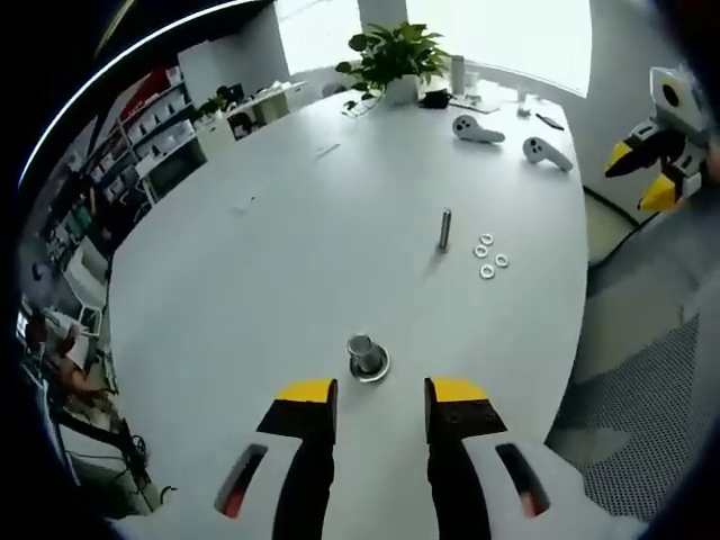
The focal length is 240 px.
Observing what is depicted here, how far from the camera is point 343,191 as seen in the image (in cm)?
38.8

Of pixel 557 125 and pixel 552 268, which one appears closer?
pixel 552 268

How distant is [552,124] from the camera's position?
619 millimetres

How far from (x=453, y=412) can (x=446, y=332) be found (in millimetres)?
158

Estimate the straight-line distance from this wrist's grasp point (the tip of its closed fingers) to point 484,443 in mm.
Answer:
79

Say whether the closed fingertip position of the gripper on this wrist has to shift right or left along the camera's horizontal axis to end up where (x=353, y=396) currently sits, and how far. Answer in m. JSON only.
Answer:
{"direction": "left", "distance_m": 0.019}

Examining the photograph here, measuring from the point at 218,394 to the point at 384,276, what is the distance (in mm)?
243

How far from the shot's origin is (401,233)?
1.023ft

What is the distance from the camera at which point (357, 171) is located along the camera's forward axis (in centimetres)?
42.7

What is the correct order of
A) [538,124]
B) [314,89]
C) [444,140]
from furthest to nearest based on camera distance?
[314,89], [538,124], [444,140]

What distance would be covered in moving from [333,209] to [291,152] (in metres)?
0.333

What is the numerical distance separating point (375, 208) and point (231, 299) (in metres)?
0.247

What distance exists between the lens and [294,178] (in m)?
0.448

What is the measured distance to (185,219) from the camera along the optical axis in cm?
44.4

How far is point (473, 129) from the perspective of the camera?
45.9cm

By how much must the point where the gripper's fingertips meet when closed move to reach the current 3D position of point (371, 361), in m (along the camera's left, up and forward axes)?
(0.002, -0.019, 0.057)

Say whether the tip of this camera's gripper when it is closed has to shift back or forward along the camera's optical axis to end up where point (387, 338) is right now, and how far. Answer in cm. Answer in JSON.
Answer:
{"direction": "forward", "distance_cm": 10.5}

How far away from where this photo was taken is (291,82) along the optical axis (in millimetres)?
2764

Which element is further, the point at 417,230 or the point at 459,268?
the point at 417,230

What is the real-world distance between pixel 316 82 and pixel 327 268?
3.704 meters

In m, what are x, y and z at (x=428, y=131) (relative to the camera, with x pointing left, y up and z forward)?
(-0.133, 0.379, 0.539)

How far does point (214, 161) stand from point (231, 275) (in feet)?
2.324

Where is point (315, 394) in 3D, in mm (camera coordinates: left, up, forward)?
(25, -48, 85)

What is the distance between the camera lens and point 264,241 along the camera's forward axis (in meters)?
0.338

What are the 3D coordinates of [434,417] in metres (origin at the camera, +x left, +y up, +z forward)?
(-0.021, -0.053, 0.075)

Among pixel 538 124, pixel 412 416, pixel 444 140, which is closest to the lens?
pixel 412 416

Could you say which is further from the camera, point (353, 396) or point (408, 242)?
point (408, 242)
